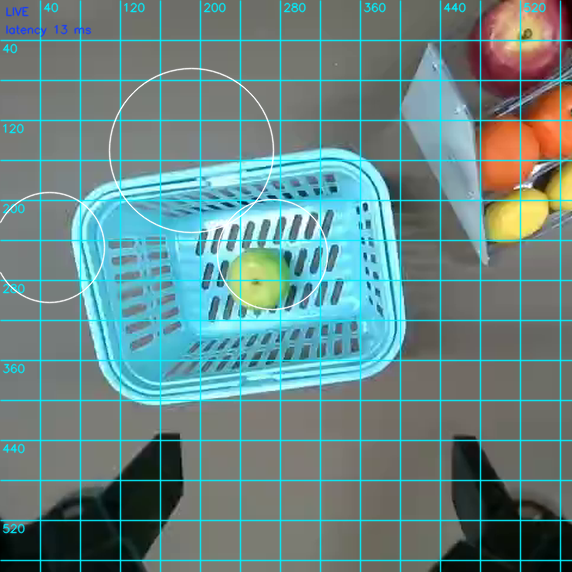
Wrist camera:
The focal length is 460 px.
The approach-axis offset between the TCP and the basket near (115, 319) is thirty-three centimetres.
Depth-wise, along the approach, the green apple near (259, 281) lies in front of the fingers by forty-two centimetres.
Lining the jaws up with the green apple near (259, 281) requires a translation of ten centimetres to the left and one centimetre up.
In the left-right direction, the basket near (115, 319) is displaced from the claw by twenty-four centimetres to the left.
